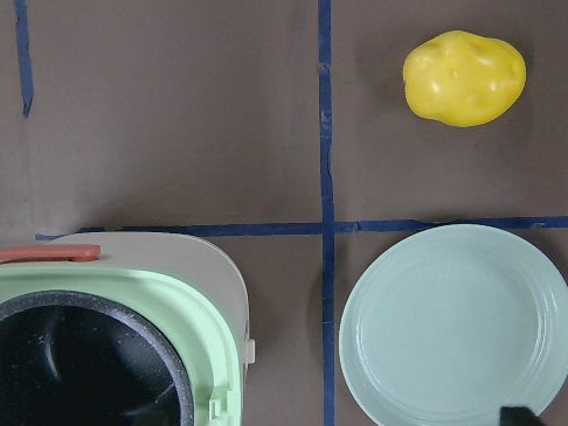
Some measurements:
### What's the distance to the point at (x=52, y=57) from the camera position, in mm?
445

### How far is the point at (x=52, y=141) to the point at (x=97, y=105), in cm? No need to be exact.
5

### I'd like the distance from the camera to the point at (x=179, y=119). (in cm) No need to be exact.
45

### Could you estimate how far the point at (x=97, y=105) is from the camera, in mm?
450

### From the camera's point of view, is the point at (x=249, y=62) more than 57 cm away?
no

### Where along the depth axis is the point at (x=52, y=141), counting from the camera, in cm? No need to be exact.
45

